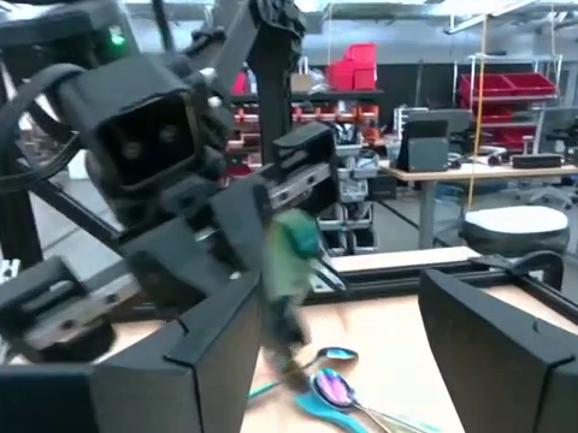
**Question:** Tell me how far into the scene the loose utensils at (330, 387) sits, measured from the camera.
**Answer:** Somewhere near 15.4 inches.

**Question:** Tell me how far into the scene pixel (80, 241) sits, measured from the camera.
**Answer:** Somewhere near 133.7 inches.

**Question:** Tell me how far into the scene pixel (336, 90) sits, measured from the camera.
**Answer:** Somewhere near 83.6 inches.

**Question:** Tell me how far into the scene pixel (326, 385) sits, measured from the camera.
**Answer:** Somewhere near 15.4 inches.

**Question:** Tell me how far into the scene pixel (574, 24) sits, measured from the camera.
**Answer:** Somewhere near 176.1 inches.

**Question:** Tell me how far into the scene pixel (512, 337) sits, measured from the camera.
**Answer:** Somewhere near 2.6 inches.

